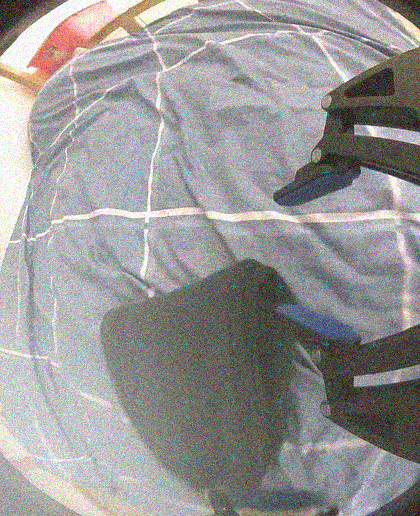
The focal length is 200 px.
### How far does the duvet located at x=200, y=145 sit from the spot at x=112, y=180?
I get 5.4 inches.

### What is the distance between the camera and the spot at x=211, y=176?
The camera is 8.1 inches from the spot at x=211, y=176.

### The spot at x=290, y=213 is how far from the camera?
It's 6.9 inches away.

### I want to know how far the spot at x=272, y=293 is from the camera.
Maybe 5.9 inches.

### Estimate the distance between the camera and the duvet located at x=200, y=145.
The camera is 8.4 inches from the duvet located at x=200, y=145.

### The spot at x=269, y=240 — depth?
It's 7.1 inches away.

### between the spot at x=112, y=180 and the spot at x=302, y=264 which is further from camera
The spot at x=112, y=180 is the more distant one.

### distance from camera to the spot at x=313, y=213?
About 6.6 inches from the camera.

